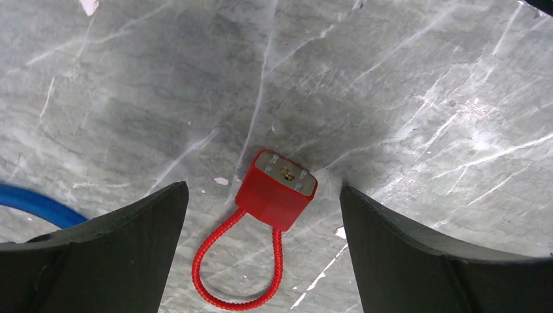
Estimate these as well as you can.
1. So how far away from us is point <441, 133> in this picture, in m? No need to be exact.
0.13 m
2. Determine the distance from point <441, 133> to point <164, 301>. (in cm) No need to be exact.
24 cm
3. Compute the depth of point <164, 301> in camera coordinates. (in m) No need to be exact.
0.24 m
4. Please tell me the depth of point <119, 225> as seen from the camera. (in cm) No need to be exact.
9 cm
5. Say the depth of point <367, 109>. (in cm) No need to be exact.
13 cm
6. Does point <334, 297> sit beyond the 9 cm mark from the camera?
yes
